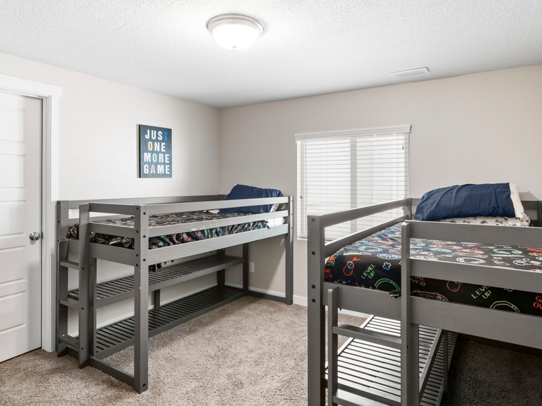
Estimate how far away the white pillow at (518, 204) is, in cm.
244.7
